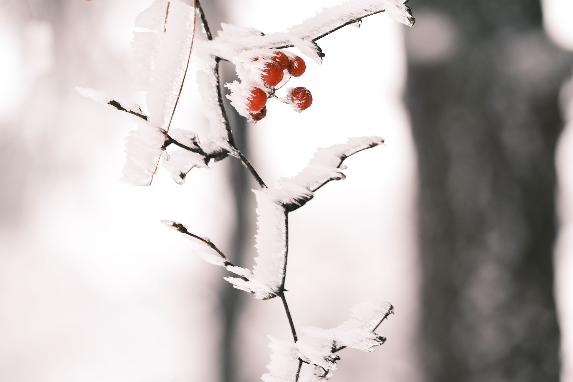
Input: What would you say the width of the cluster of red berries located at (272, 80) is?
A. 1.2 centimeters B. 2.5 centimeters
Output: B.
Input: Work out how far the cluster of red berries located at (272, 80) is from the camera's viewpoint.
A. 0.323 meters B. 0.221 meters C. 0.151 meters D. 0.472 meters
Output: C.
